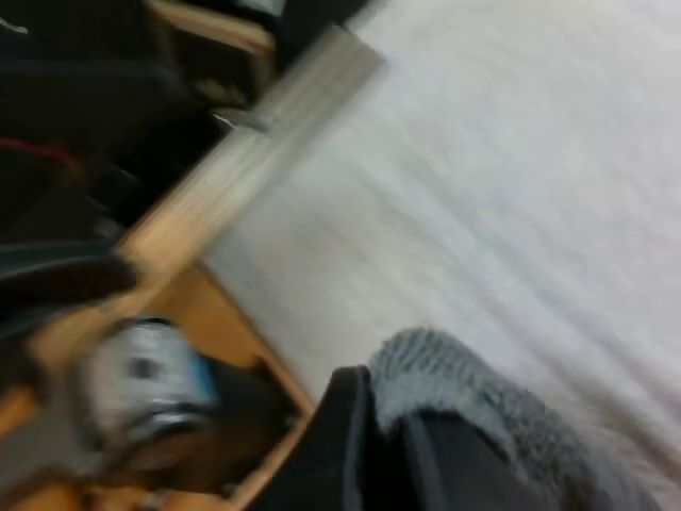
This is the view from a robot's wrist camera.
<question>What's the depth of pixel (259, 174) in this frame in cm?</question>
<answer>About 59.3 cm from the camera.</answer>
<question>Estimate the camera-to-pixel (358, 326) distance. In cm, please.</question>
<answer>That's 49.1 cm.</answer>
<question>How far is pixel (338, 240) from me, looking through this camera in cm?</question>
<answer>Depth: 53.0 cm.</answer>
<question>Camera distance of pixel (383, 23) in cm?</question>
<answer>60.6 cm or so.</answer>
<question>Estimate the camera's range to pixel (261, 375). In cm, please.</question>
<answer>Its depth is about 50.3 cm.</answer>
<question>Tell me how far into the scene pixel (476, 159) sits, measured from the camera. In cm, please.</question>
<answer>Pixel (476, 159) sits about 50.5 cm away.</answer>
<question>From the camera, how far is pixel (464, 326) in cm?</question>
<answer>About 45.5 cm from the camera.</answer>
